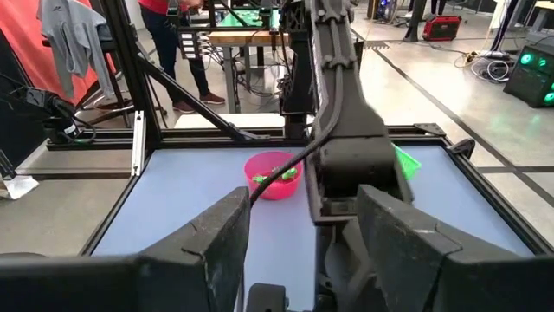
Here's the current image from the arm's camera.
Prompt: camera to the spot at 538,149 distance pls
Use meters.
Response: 2.040

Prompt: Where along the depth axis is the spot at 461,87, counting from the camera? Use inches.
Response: 117.8

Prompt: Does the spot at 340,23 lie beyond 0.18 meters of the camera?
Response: Yes

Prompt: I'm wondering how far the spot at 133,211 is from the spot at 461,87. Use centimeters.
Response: 344.4

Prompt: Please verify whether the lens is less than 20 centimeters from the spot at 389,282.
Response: Yes

